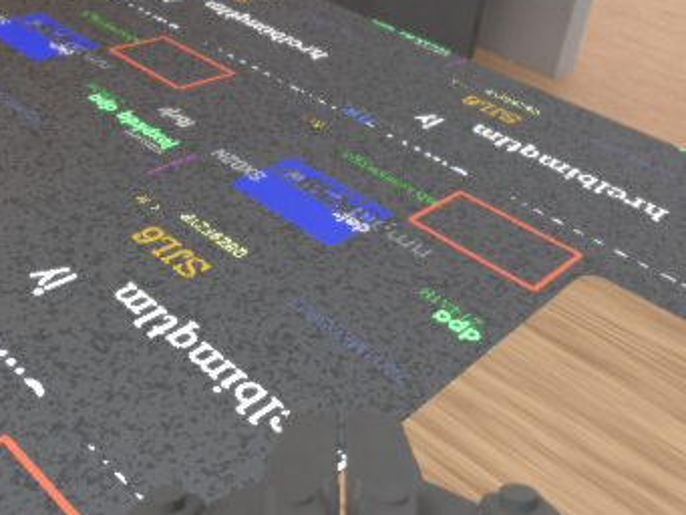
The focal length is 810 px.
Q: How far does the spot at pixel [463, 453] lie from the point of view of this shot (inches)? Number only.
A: 10.2
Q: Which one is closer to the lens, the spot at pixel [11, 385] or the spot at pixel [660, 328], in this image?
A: spot at pixel [11, 385]
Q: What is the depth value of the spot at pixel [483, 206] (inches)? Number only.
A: 15.2
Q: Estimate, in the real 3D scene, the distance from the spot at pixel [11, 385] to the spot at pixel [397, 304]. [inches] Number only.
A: 5.5
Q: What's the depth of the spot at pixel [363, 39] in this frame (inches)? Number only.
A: 21.7
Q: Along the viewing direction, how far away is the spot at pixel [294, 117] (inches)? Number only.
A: 17.3
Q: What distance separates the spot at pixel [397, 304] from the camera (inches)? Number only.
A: 12.5
